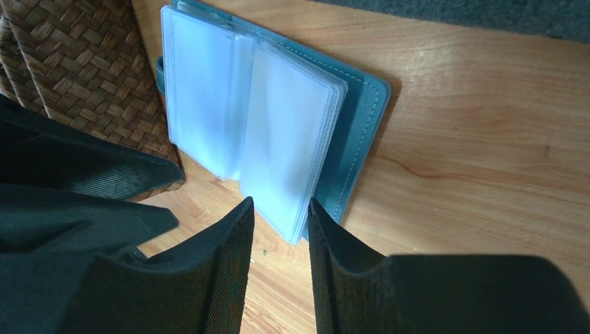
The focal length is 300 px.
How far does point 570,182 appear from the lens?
9.3 cm

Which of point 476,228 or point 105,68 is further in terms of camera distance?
point 105,68

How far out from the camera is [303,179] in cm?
14.6

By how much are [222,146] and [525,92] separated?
15.1 cm

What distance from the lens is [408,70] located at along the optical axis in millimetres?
114

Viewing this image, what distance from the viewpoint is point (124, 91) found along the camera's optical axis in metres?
0.23

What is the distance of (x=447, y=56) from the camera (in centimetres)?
10.4

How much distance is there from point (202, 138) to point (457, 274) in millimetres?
187

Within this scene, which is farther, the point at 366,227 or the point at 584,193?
the point at 366,227

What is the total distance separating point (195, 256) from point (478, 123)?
4.03 inches

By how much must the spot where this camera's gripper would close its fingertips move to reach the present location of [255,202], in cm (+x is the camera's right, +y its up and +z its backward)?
(-1.7, -0.3, -3.6)

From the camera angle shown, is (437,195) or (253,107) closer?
(437,195)

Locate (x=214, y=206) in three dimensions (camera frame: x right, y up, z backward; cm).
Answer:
(-6.7, -3.6, -26.0)

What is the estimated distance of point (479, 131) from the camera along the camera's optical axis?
0.10 meters

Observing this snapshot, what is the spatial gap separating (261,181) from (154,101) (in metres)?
0.14

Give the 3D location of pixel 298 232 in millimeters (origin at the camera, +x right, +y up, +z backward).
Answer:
(4, -37, -164)

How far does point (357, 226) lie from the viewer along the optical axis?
0.522 feet

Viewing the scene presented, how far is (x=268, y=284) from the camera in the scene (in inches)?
9.59

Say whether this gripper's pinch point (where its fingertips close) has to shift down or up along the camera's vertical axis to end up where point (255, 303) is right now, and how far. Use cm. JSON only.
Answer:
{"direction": "down", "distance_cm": 10.7}

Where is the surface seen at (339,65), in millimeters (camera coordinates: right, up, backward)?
(20, 43, -129)

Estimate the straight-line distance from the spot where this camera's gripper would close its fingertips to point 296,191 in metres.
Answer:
0.01

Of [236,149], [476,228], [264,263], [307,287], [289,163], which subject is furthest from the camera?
[264,263]

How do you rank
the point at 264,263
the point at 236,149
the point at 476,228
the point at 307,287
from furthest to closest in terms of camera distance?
the point at 264,263 > the point at 307,287 > the point at 236,149 > the point at 476,228

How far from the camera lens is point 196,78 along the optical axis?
7.11 inches

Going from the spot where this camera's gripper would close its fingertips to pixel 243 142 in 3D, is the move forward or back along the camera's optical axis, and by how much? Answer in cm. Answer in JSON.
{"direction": "forward", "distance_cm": 3.3}

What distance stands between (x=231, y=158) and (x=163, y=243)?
267 mm

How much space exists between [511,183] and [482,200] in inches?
0.48
